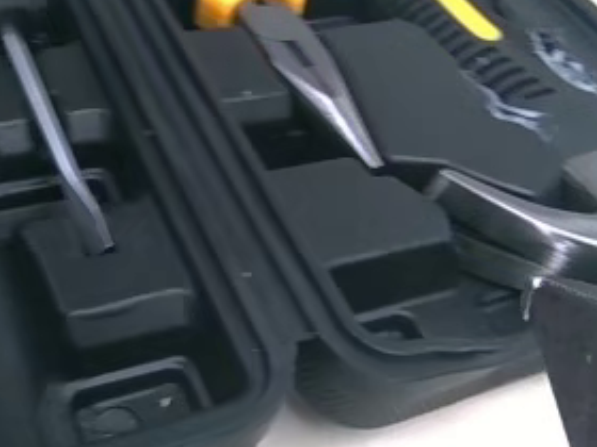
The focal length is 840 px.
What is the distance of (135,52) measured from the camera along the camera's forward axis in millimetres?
216

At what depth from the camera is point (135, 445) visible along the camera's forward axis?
145 millimetres

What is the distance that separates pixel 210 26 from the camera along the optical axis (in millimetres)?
247

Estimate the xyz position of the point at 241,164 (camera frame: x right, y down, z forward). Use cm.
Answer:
(-1.4, -1.4, 19.8)

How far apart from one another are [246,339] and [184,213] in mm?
35

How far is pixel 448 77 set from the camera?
24.1 cm

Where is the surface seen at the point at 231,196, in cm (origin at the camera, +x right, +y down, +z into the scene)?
(-1.6, -0.6, 19.2)

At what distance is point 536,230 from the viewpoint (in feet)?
0.68

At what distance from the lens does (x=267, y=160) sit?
0.22 m

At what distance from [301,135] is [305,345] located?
7.1 cm

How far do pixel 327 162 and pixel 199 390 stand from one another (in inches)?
2.56

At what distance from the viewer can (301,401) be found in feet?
0.61

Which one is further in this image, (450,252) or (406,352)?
(450,252)

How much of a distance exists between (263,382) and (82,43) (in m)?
0.11

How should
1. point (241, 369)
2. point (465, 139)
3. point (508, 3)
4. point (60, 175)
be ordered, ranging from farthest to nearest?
point (508, 3) > point (465, 139) > point (60, 175) > point (241, 369)

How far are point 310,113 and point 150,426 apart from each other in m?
0.10

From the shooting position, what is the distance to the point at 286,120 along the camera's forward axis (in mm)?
225

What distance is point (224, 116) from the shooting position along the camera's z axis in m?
0.21

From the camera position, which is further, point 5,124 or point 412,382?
point 5,124

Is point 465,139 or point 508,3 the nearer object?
point 465,139

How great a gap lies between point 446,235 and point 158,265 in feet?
0.22

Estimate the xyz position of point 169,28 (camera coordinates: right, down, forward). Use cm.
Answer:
(-3.5, -5.2, 22.3)

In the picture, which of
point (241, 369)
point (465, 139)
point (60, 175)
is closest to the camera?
point (241, 369)
